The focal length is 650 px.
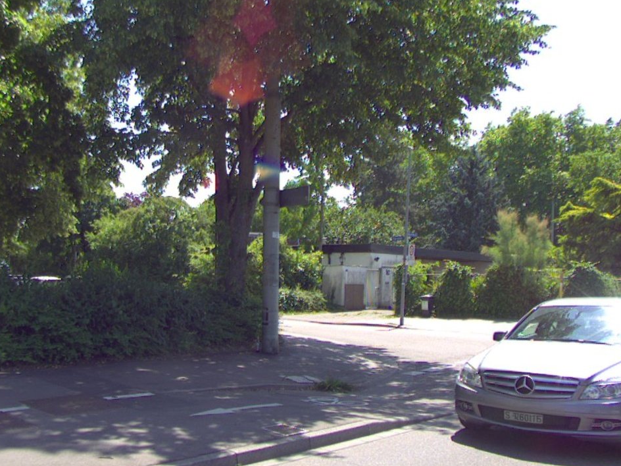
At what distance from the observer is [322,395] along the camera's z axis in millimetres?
9066

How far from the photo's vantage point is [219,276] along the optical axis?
48.9 feet

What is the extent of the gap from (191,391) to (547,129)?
79.0m

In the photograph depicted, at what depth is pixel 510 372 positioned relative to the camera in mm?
6993

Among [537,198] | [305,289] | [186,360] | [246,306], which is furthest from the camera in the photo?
[537,198]

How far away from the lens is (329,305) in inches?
1299

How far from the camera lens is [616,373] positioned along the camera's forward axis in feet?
21.8

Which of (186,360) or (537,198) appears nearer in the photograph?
(186,360)

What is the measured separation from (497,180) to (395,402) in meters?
73.3

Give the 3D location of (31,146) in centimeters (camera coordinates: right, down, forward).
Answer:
(-606, -186, 1356)

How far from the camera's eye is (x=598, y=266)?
1163 inches

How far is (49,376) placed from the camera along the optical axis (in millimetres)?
8410

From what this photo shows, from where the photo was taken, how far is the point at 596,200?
3681cm

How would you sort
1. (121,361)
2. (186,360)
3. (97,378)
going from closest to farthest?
(97,378) < (121,361) < (186,360)

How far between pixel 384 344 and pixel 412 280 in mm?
14120

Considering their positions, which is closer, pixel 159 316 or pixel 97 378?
pixel 97 378

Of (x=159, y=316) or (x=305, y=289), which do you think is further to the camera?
(x=305, y=289)

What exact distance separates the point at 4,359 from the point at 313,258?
2580 centimetres

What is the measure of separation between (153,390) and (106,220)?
38.2m

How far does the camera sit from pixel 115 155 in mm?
13987

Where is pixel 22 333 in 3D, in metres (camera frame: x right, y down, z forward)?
(-4.30, 1.43, 9.16)

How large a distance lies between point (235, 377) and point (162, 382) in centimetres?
137

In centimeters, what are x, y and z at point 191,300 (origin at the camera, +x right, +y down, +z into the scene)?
(-220, 119, 1186)
